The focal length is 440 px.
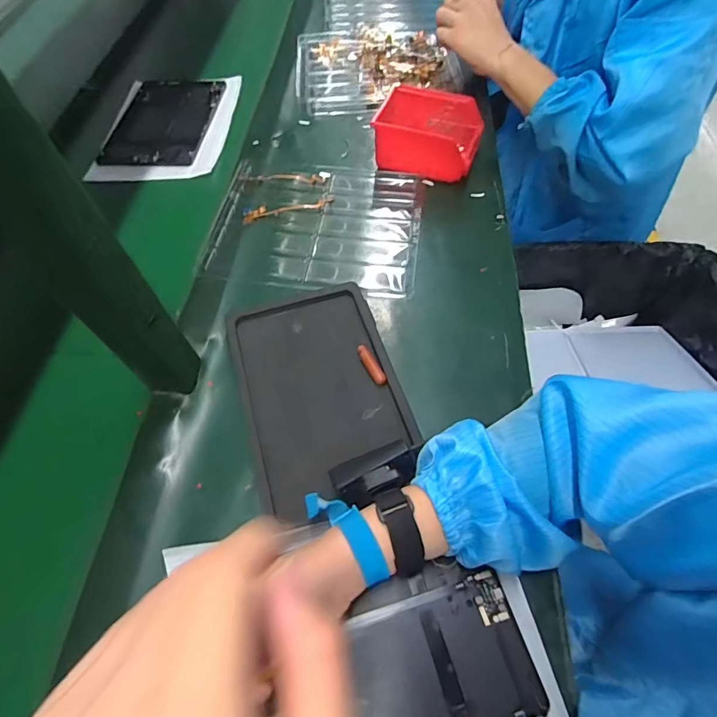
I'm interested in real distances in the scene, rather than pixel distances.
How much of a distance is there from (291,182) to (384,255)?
0.631 feet

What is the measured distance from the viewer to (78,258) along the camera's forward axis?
305 mm

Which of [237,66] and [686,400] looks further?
[237,66]

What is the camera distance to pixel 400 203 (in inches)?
24.13

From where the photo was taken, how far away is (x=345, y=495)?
0.361m

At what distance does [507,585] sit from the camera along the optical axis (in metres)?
0.359

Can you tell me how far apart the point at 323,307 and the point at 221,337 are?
118 mm

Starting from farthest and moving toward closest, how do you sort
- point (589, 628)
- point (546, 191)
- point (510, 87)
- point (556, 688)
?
point (546, 191) > point (510, 87) > point (589, 628) > point (556, 688)

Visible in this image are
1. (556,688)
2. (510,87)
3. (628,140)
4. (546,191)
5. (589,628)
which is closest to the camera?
(556,688)

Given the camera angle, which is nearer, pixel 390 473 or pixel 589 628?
pixel 390 473

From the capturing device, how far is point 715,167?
1.629 m

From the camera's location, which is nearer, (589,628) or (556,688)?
(556,688)

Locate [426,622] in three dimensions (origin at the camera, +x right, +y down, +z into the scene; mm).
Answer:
(54, 208, 348)

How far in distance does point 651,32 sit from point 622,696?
65.9 centimetres

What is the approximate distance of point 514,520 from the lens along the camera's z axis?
0.334 metres

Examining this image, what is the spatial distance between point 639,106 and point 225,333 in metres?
0.545

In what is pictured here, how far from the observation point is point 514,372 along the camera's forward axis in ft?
1.539

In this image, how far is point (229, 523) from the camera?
15.49 inches

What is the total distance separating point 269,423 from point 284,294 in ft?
0.559

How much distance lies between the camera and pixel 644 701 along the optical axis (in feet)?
0.934

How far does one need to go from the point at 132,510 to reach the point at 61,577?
3.71 inches

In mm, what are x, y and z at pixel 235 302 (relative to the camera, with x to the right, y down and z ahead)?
(-144, -66, 517)

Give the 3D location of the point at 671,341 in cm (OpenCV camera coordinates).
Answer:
(54.9, -3.0, 77.6)
